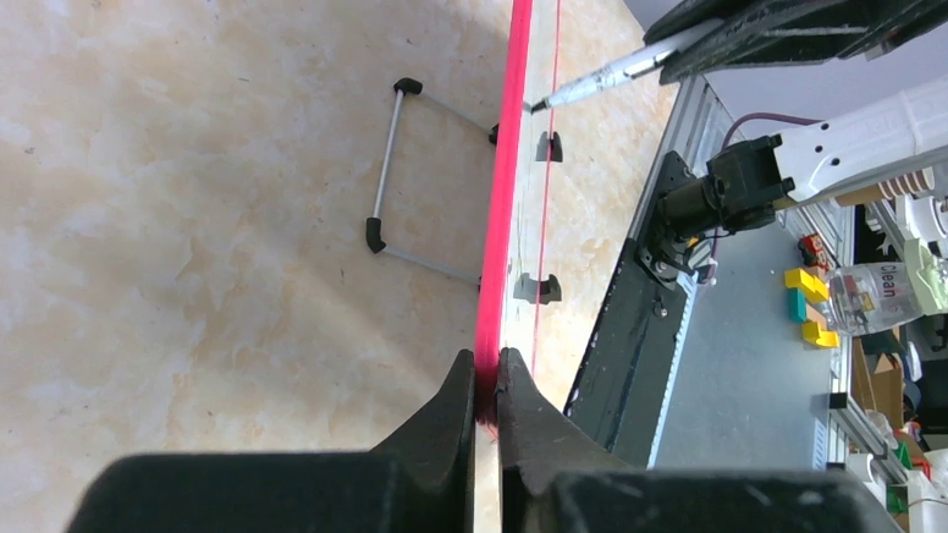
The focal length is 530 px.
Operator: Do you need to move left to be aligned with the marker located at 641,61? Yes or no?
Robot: No.
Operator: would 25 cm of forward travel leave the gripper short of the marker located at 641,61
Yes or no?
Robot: No.
